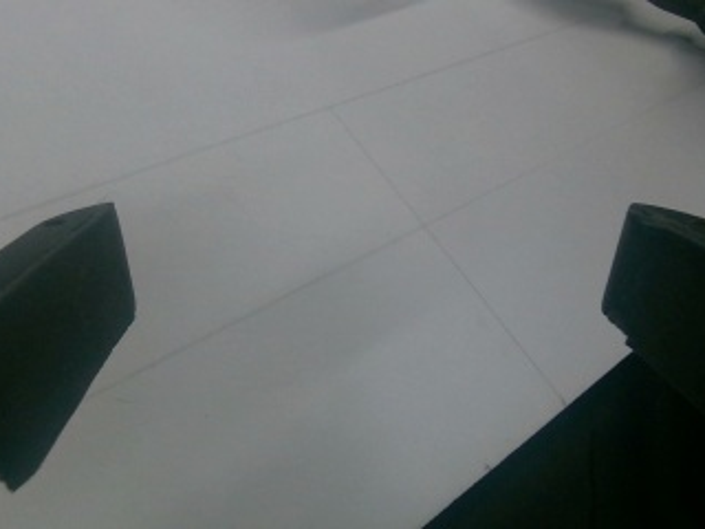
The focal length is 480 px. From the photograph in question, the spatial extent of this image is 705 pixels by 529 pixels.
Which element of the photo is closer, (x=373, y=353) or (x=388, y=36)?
(x=373, y=353)

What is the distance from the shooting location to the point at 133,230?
216 mm

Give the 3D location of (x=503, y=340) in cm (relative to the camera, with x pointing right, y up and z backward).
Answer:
(7.1, -3.6, -22.9)

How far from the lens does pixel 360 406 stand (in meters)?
0.20

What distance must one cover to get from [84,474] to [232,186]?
14.0 cm

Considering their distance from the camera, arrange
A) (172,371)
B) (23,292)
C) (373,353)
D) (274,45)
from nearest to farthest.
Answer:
1. (23,292)
2. (172,371)
3. (373,353)
4. (274,45)

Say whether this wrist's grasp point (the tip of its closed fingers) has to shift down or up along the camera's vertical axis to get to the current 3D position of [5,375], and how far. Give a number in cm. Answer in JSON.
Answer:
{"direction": "down", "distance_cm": 1.8}

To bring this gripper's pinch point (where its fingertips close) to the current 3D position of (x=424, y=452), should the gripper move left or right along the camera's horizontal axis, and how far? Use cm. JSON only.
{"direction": "right", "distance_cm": 2.8}

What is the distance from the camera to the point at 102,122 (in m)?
0.24

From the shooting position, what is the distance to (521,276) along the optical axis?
250 millimetres

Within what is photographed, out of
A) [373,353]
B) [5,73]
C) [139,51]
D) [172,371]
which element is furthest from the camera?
[139,51]

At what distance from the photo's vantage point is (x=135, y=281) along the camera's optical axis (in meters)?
0.20

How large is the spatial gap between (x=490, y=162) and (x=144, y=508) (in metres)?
0.24

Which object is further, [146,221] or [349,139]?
[349,139]

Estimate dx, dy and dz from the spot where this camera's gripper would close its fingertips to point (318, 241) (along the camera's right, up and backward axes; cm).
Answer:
(-1.8, 0.7, -12.7)

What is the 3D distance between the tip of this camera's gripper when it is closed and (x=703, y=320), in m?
0.06

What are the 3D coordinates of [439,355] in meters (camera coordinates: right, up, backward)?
(0.039, -0.041, -0.218)

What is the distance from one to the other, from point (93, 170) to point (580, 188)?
269mm

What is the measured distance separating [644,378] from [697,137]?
0.20 meters

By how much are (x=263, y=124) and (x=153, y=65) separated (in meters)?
0.07

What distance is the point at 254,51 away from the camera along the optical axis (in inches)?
11.41

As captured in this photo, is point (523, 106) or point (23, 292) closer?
point (23, 292)

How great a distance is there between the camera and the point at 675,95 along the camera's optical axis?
355 mm

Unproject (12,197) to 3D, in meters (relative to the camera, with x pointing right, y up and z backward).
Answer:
(-0.155, 0.031, -0.211)

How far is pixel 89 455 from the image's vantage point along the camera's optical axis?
6.68 inches

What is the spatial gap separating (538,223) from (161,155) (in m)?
0.20

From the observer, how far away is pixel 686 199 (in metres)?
0.30
